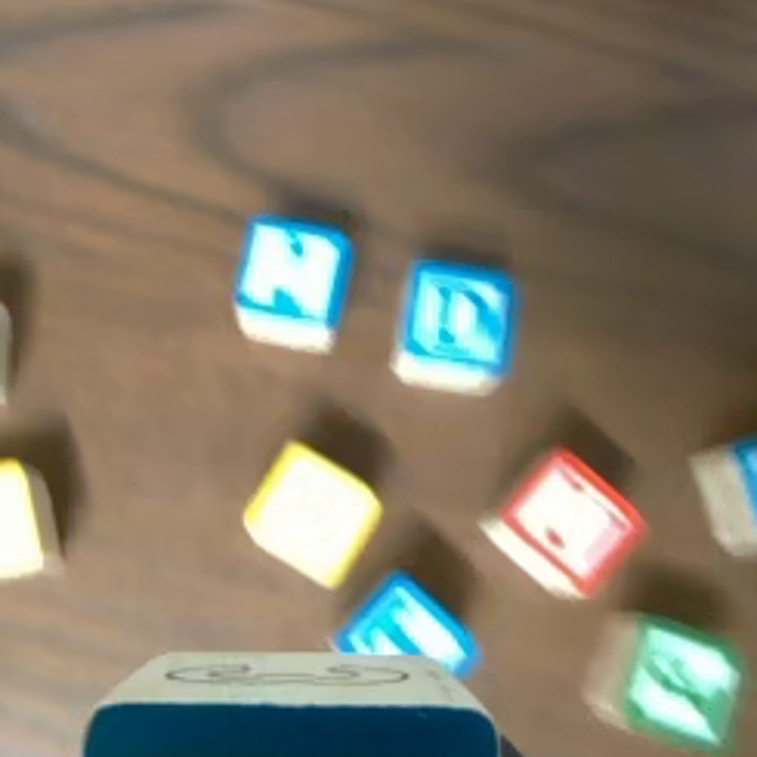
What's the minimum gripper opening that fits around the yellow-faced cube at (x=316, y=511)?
1.4 inches

